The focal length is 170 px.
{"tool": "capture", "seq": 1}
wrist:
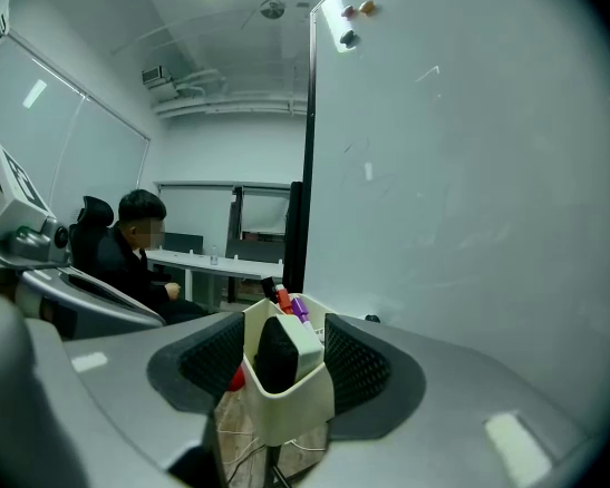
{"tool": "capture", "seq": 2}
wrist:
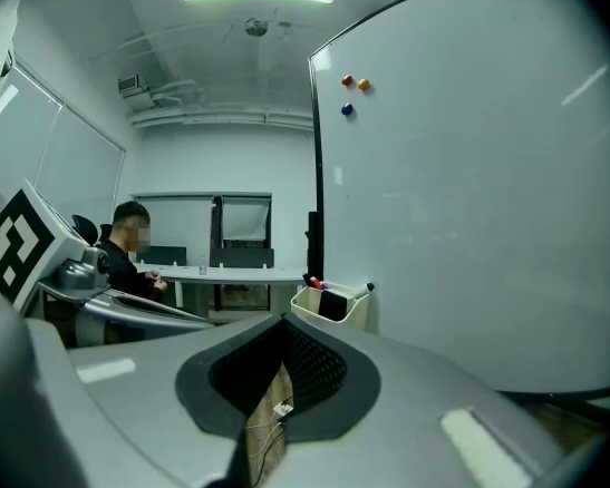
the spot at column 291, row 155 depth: 2239 mm
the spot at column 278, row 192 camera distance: 2221 mm
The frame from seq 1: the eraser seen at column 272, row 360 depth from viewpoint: 110 mm
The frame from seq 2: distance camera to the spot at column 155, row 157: 1732 mm
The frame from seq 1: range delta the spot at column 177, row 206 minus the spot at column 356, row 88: 1870 mm
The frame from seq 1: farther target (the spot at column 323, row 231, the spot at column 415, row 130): the spot at column 323, row 231
